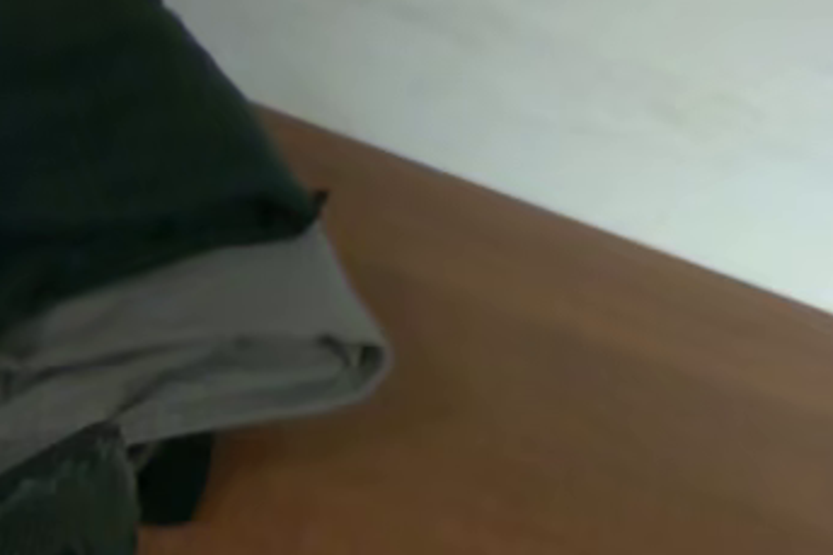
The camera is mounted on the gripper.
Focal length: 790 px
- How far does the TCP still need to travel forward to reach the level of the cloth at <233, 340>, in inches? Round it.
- That'd be 7 in.
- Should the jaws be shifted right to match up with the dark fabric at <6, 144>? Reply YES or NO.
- NO
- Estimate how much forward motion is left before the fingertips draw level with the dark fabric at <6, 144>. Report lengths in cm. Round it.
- Something like 20 cm.
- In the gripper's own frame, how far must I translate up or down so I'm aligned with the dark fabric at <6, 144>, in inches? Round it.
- Go 2 in down.
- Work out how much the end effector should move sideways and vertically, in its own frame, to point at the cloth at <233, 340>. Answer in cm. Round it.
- The gripper should go 12 cm to the left and 12 cm down.
